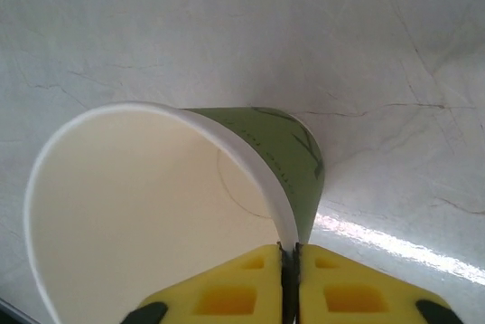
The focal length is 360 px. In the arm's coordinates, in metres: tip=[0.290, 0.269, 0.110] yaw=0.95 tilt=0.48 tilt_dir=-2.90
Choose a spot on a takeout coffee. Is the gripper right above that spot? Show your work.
Takeout coffee: pixel (153, 210)
Where the gripper would land: (360, 169)
Offset right in the image: about -0.074 m
Offset up in the image: about -0.007 m
Image right, in the arm's axes = (cos(yaw), sin(yaw)) = (cos(0.95), sin(0.95)) = (0.582, 0.813)
Image up, in the arm's axes = (-sin(yaw), cos(yaw)) = (-0.813, 0.582)
Move = offset right * image right + offset up * image up = -0.074 * (0.582, 0.813) + (-0.007) * (-0.813, 0.582) = (-0.037, -0.064) m
Target = tip + move = (0.290, 0.269) + (-0.037, -0.064) = (0.253, 0.205) m
Distance to move = sqrt((-0.037)^2 + (-0.064)^2) = 0.074 m
Lined up (within 0.02 m)? 0.074 >= 0.02, so no
